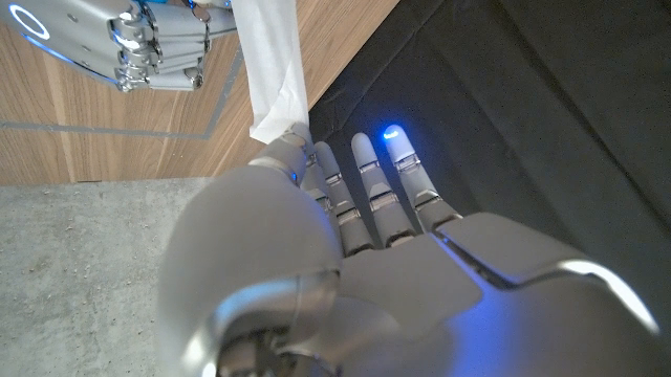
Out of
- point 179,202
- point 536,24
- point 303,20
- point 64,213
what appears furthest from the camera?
point 179,202

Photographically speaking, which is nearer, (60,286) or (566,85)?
(566,85)

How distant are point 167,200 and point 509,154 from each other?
0.86 metres

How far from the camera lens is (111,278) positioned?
57.0 centimetres

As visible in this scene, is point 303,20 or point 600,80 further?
point 303,20

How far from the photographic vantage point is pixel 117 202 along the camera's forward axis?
0.64m

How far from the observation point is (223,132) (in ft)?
2.11

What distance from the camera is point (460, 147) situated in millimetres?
435

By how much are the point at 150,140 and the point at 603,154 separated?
0.84 meters

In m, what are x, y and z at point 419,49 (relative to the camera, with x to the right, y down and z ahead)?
(0.178, -0.266, 0.465)

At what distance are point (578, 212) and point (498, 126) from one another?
158 mm

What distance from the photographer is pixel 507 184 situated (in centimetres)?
39.0

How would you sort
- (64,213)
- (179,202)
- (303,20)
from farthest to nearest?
(179,202)
(64,213)
(303,20)

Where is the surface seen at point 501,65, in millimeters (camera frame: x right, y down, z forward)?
(276, -192, 375)

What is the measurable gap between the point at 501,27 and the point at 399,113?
0.20m

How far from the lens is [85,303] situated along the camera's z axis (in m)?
0.53

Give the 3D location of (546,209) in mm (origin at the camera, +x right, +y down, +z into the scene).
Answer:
(332, 21, 358)

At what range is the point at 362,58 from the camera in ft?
1.87

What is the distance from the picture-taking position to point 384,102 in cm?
54.0

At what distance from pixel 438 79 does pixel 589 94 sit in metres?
0.21

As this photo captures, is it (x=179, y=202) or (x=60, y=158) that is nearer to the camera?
(x=60, y=158)

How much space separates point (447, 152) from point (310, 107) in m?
0.41

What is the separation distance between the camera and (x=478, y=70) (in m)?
0.40
